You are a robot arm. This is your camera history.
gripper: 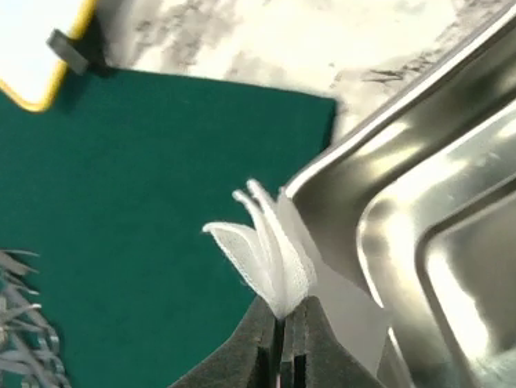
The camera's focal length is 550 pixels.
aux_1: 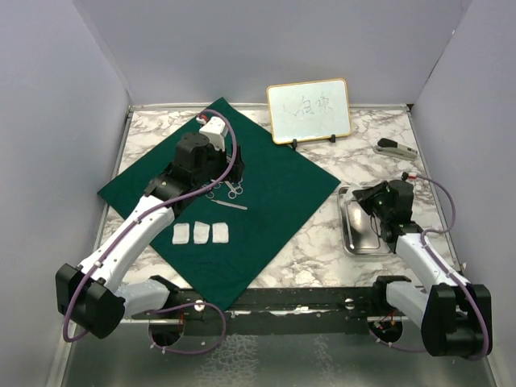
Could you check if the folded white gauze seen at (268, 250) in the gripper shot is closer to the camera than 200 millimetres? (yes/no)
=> Yes
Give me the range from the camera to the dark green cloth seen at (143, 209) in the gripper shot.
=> Close to 365 millimetres.
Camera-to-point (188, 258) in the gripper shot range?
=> It's about 327 millimetres away.
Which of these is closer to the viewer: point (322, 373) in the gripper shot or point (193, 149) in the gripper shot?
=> That would be point (322, 373) in the gripper shot.
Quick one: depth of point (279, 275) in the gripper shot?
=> Somewhere near 136 millimetres.
